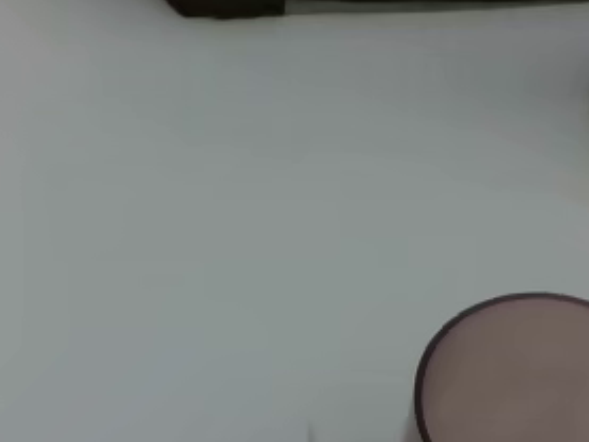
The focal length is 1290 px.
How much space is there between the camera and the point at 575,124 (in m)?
0.512

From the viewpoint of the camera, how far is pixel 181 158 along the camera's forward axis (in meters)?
0.485

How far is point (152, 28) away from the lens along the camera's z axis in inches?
20.92

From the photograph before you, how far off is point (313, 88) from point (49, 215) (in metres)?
0.120

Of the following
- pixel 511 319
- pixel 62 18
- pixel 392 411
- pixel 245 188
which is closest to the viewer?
pixel 511 319

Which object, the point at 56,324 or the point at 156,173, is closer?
the point at 56,324

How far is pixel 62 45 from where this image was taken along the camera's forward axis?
52.1cm

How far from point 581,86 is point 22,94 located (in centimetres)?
21.9

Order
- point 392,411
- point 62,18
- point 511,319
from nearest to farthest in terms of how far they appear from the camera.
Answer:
point 511,319 → point 392,411 → point 62,18

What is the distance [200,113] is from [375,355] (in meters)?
0.127

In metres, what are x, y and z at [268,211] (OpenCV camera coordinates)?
(-0.009, -0.004, 0.470)

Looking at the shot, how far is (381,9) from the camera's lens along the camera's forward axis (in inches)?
21.58

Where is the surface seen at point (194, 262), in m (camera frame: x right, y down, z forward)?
(-0.035, 0.014, 0.452)

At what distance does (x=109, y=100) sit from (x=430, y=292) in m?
0.147

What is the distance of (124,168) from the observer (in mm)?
479

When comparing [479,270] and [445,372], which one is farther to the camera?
[479,270]

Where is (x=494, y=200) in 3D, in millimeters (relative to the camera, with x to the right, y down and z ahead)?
(73, -7, 482)

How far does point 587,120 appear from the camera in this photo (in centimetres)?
51.3

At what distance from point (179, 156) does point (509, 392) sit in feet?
0.578

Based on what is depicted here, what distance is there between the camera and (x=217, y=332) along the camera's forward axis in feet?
1.421

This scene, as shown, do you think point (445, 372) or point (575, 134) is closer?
point (445, 372)

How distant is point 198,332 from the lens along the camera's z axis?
43.3cm

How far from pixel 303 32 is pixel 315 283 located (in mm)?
131
